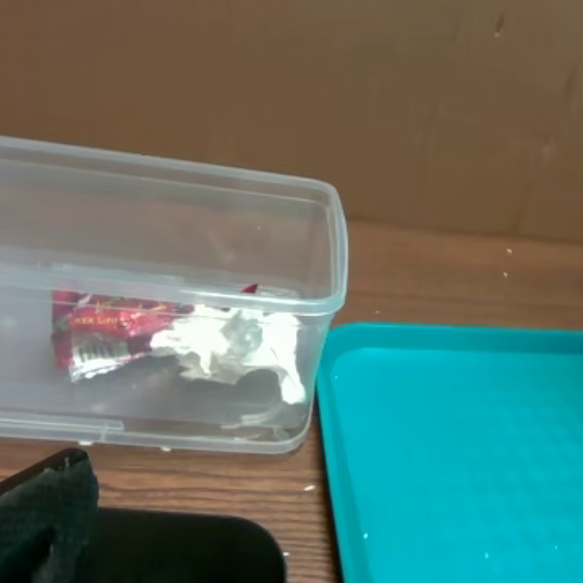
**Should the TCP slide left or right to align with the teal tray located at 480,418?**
Looks like right.

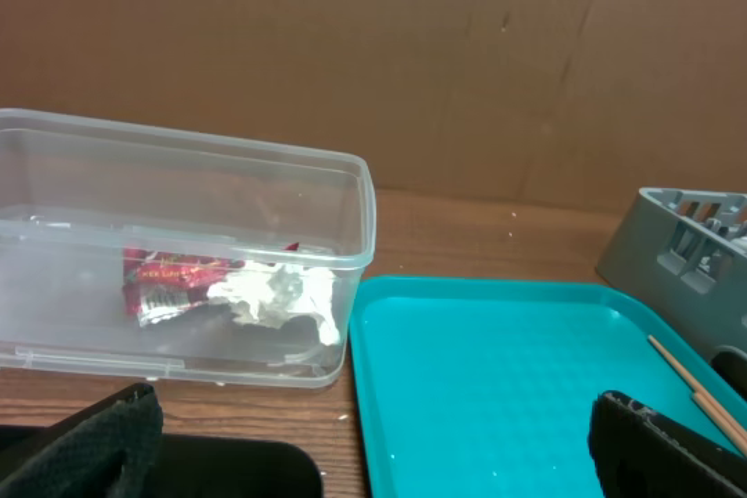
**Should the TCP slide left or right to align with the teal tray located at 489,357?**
Looks like right.

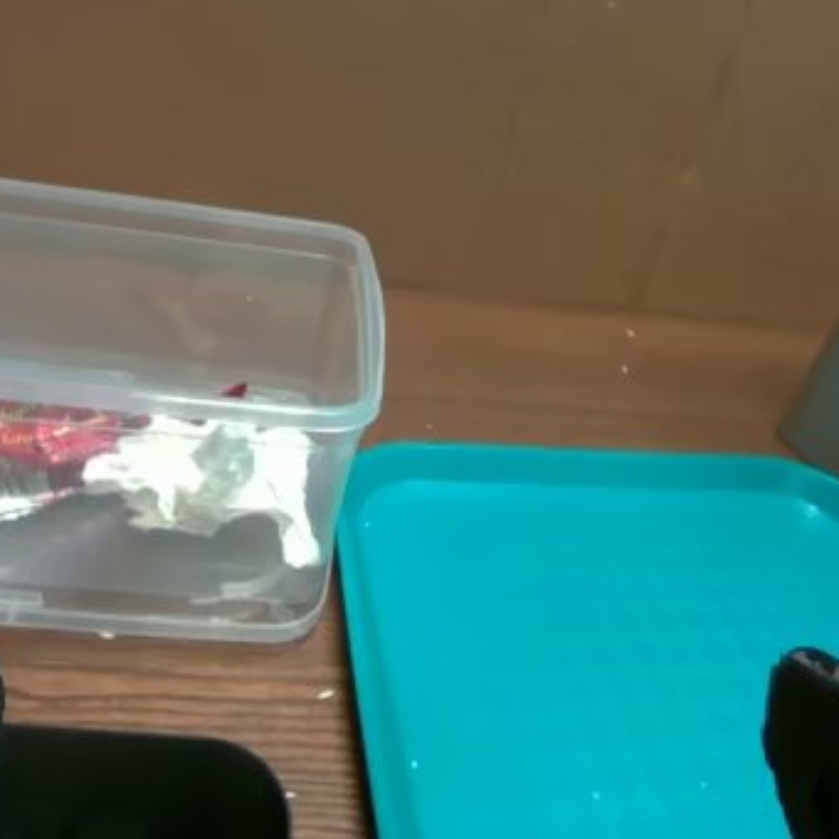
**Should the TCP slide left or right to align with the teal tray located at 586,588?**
Looks like right.

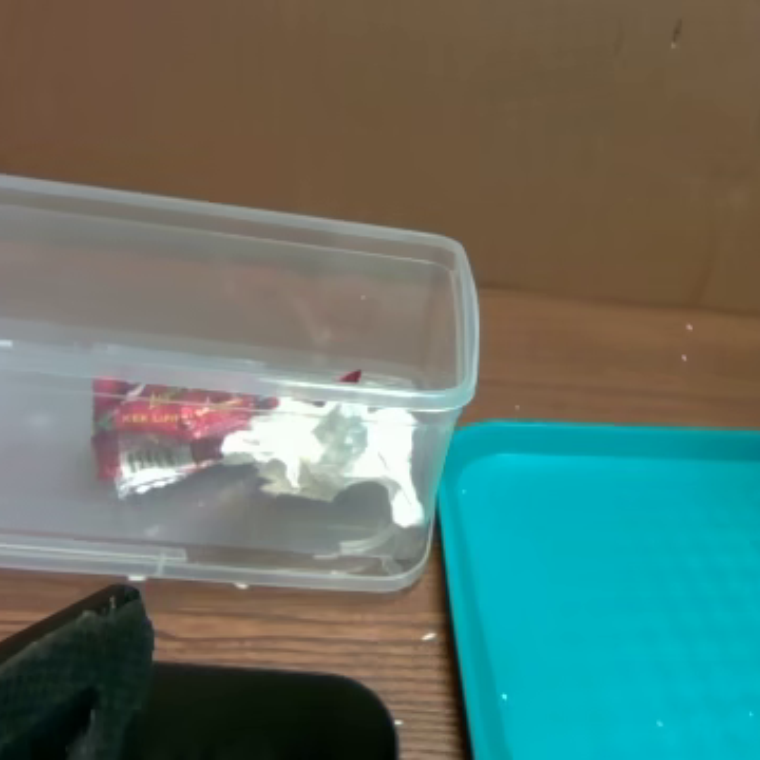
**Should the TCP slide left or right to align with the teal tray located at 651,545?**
Looks like right.

